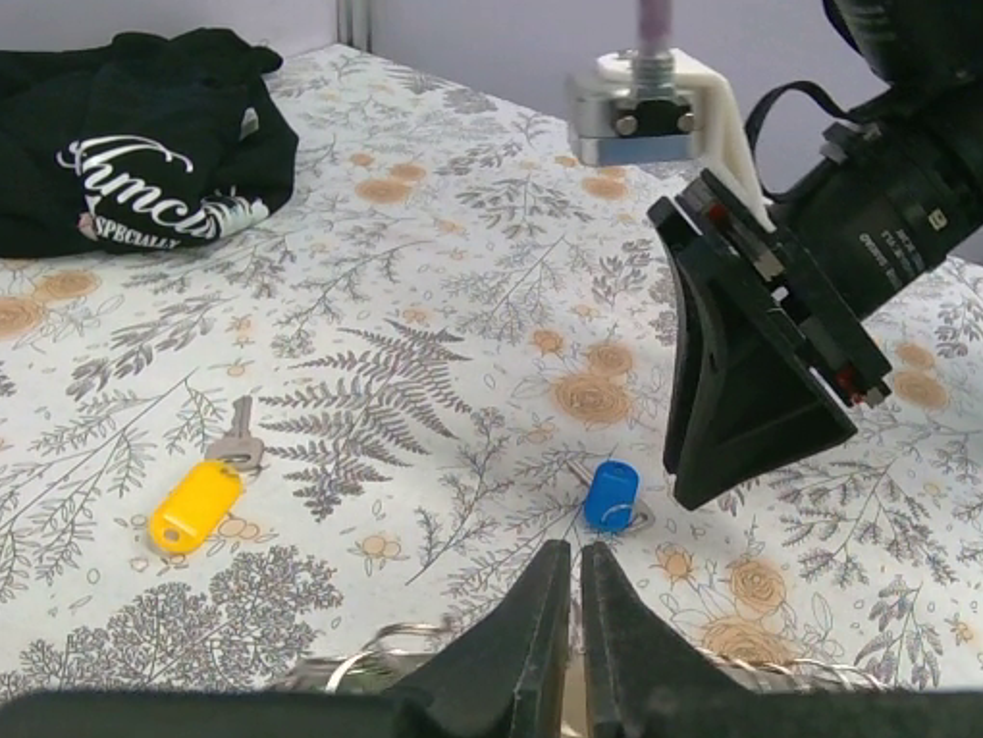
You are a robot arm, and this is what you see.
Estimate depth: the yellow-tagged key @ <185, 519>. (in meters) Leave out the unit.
0.303

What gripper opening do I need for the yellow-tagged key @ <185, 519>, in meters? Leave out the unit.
0.021

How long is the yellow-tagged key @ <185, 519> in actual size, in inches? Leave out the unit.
1.8

